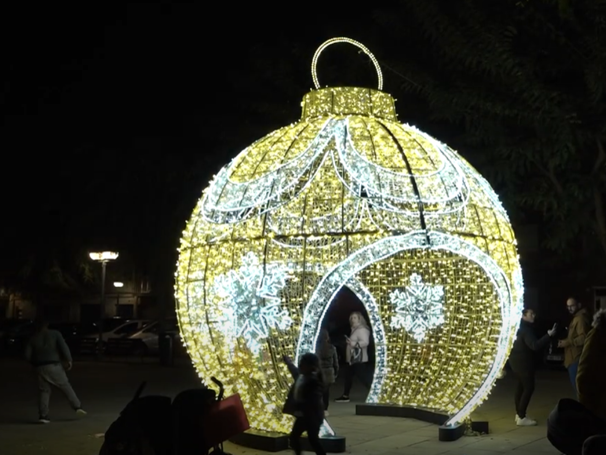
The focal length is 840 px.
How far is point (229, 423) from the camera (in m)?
4.863
